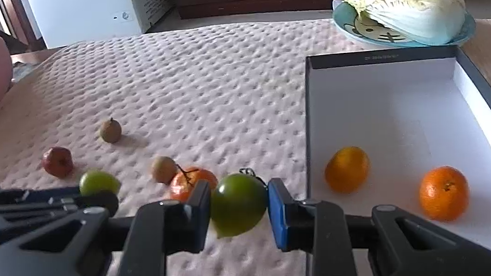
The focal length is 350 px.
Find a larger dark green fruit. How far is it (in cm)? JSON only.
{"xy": [240, 195], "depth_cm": 13.0}
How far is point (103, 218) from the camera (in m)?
0.084
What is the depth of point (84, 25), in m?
1.954
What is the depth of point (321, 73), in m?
0.353
